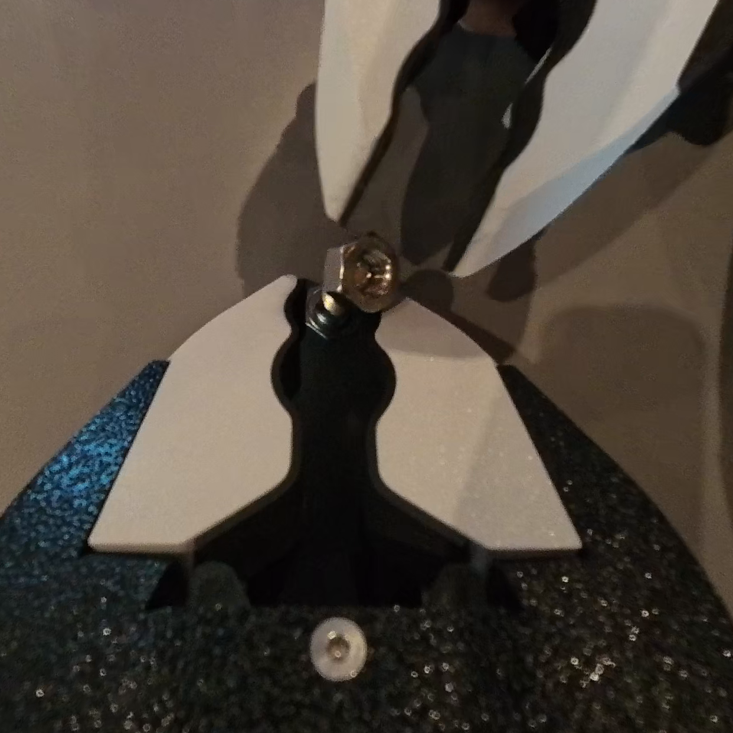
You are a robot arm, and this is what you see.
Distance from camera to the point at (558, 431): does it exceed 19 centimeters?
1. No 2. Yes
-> 1
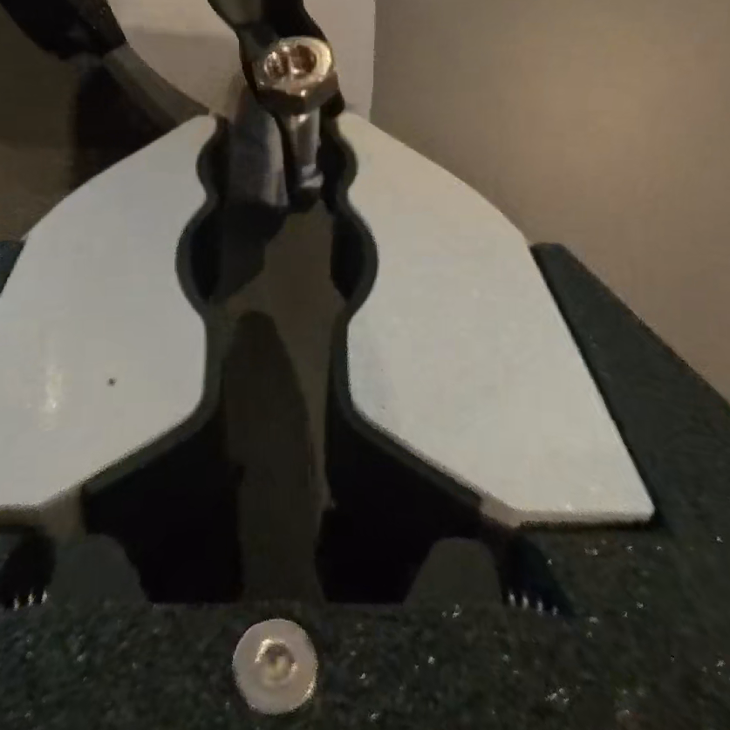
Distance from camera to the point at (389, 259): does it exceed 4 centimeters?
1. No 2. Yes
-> 2
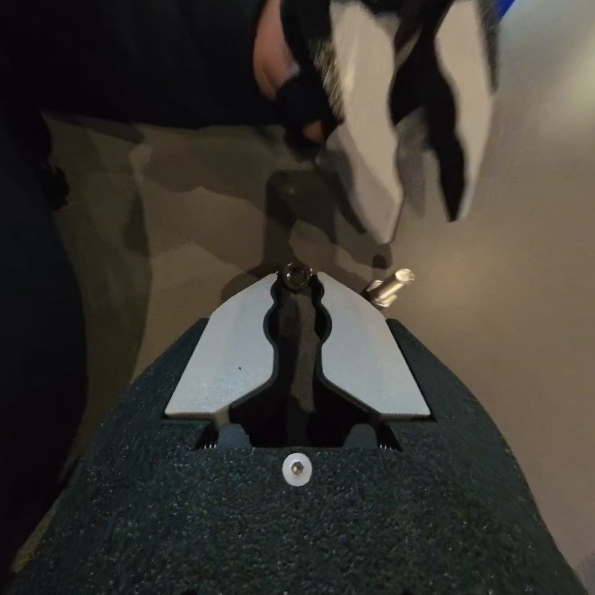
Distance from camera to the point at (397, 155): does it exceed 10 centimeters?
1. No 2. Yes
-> 2
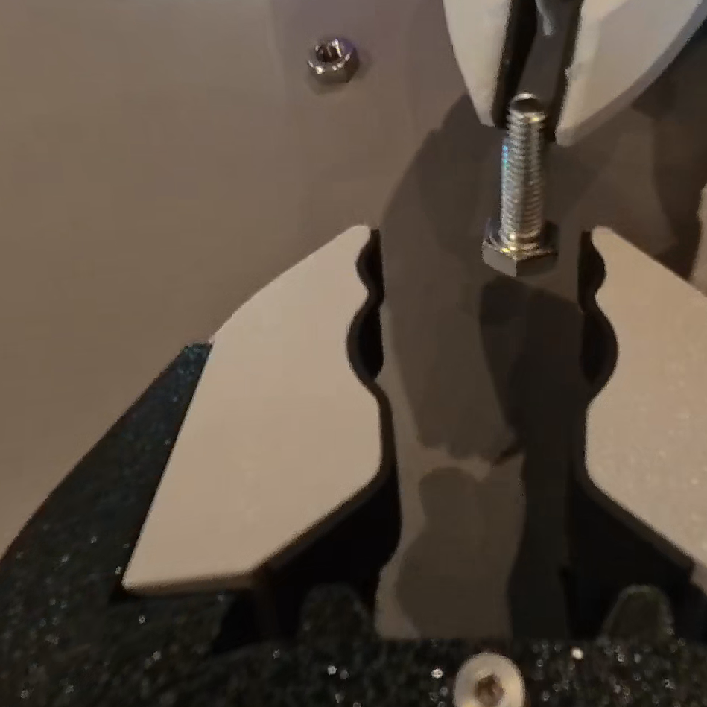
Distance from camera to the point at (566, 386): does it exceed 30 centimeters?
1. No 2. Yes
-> 1
